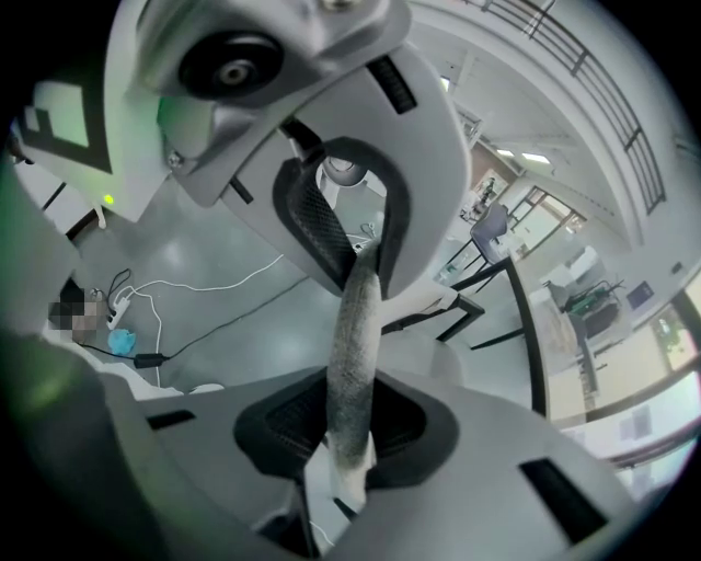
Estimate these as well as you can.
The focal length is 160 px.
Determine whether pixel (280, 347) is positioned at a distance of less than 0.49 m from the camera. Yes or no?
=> No
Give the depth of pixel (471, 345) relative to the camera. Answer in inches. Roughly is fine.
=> Maybe 47 in.
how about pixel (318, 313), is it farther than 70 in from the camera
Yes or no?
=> No
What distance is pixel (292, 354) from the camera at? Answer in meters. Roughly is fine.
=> The camera is 0.75 m from pixel (292, 354).
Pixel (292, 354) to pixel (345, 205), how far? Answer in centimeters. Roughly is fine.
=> 151 cm
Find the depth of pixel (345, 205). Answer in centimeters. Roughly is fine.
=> I'd estimate 166 cm.
